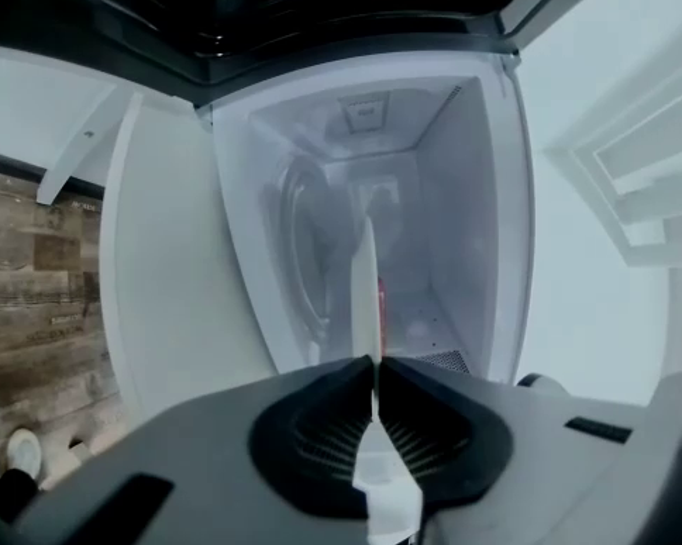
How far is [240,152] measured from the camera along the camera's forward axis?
13.1 cm

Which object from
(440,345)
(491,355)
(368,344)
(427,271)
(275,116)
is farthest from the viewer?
(427,271)

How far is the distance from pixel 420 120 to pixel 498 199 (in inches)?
5.84

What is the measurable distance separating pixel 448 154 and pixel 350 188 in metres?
0.194

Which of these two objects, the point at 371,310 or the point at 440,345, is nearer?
the point at 371,310

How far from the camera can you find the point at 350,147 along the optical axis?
0.304 meters

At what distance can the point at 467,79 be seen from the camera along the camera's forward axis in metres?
0.101

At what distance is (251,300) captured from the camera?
6.42 inches

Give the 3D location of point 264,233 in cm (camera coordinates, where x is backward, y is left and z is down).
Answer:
(-14.8, 5.5, -2.7)

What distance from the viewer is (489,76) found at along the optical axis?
0.093 m

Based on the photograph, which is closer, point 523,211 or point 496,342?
point 523,211

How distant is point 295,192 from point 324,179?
157 mm

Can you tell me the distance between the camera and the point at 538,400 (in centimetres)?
4.8

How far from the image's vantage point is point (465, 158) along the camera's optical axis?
0.504ft

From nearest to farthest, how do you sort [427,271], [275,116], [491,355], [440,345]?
1. [275,116]
2. [491,355]
3. [440,345]
4. [427,271]

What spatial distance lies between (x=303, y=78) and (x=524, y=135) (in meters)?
0.164

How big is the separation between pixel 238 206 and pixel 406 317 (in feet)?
0.885

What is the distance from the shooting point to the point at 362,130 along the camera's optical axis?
0.268 metres

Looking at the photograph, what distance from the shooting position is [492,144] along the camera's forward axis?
11.2 cm

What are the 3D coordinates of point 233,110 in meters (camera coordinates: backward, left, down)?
(-0.121, 0.080, -0.111)

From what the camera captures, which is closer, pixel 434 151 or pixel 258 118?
pixel 258 118

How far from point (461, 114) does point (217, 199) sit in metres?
0.217

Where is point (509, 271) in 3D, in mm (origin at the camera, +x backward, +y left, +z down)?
(-136, -131, 1)
